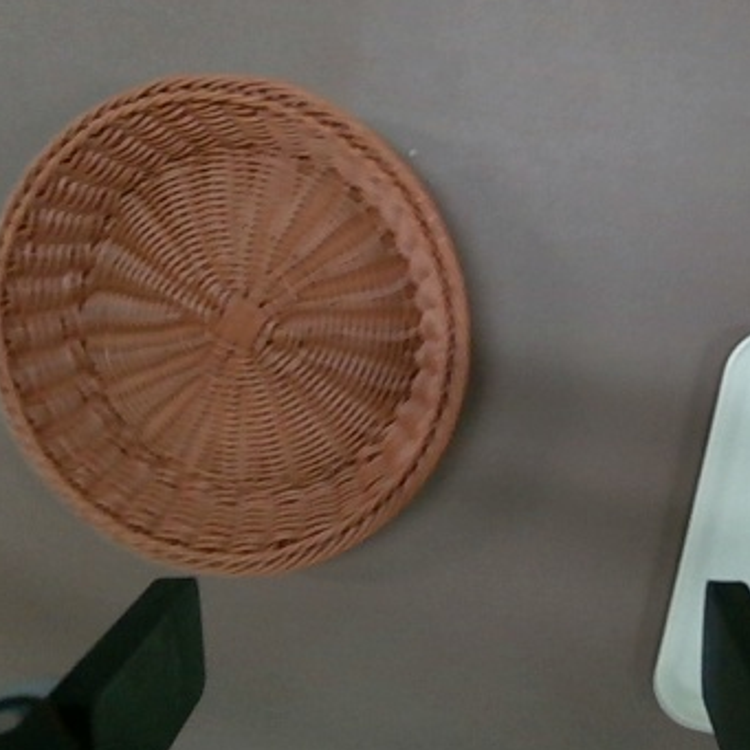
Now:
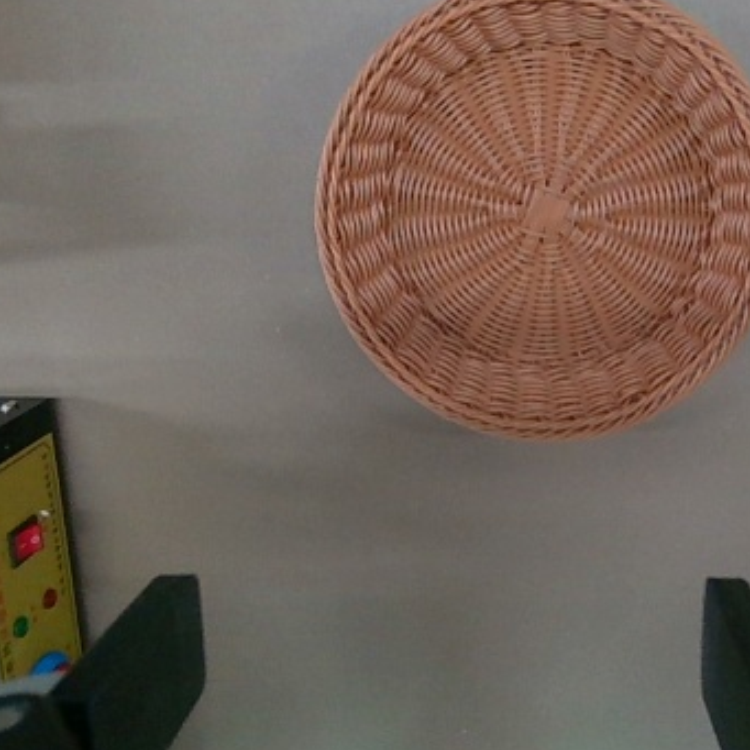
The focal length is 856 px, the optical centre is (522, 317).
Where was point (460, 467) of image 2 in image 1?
[117, 570]
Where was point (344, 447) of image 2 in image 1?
[1, 519]
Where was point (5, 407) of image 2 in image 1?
out of view
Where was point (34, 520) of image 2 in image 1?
out of view
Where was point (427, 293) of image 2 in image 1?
[109, 379]
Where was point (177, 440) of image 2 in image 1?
out of view
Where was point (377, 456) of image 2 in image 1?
[33, 537]
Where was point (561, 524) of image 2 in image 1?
[211, 658]
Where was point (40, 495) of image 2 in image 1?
out of view
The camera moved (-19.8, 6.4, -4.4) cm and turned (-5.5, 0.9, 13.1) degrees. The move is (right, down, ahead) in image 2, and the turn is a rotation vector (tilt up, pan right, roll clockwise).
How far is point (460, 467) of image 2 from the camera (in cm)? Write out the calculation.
In image 1: (117, 570)
Lens distortion: small
Corrected for the turn = (117, 570) rotated by (5.5, -0.9, -13.1) degrees = (170, 569)
Parallax in x = 170 - 460 = -290 px
Pixels from centre = 170 - 522 = -352 px
Depth = (focal length * move right - pixels from centre * move ahead) / parallax = (856 * (-19.8) - (-352) * (-4.4)) / (-290) = (-16948.8 - 1548.8) / (-290) = -18497.6 / (-290) = 63.8 cm
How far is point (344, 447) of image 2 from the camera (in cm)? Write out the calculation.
In image 1: (1, 519)
Lens distortion: small
Corrected for the turn = (1, 519) rotated by (5.5, -0.9, -13.1) degrees = (45, 548)
Parallax in x = 45 - 344 = -299 px
Pixels from centre = 45 - 522 = -477 px
Depth = (focal length * move right - pixels from centre * move ahead) / parallax = (856 * (-19.8) - (-477) * (-4.4)) / (-299) = (-16948.8 - 2098.8) / (-299) = -19047.6 / (-299) = 63.7 cm
